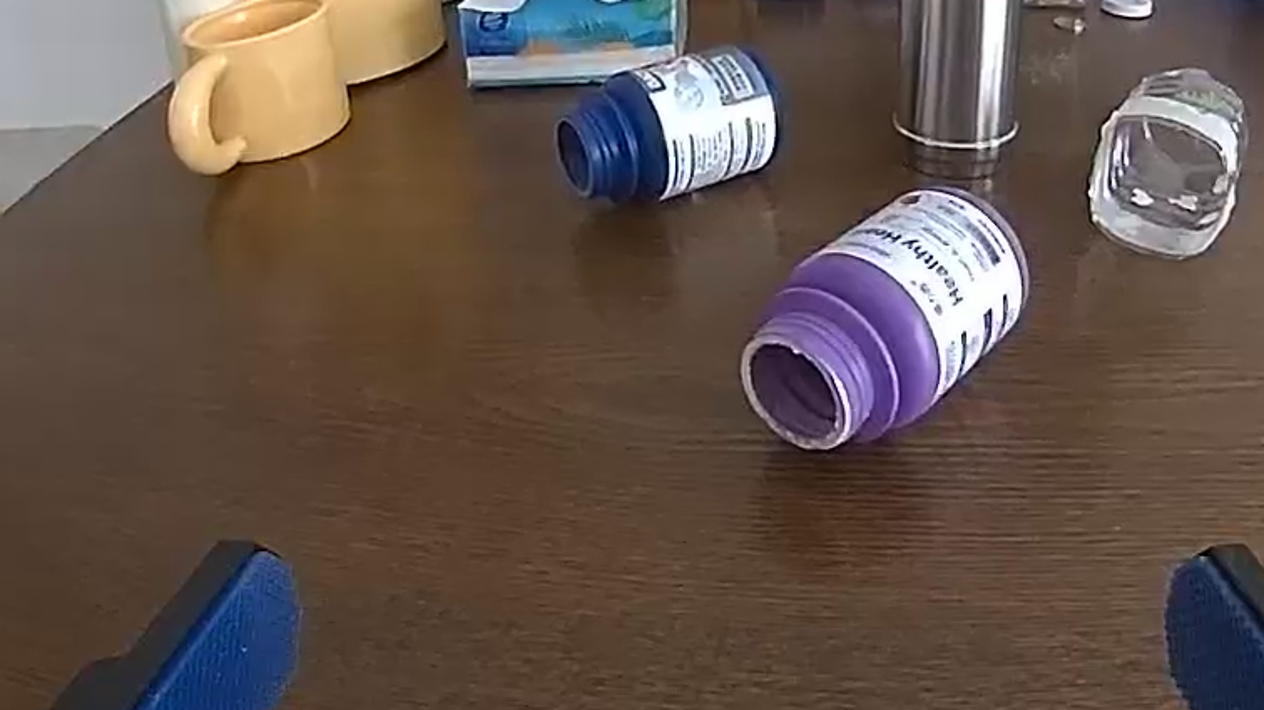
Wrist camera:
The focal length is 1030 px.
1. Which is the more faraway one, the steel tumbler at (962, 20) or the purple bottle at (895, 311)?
The steel tumbler.
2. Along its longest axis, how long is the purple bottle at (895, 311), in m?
0.107 metres.
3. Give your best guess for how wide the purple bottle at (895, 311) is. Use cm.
6.2 centimetres.
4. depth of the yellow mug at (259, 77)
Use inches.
20.8 inches.
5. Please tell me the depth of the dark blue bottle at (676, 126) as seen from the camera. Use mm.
453 millimetres.
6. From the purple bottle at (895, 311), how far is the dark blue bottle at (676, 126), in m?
0.176 metres.
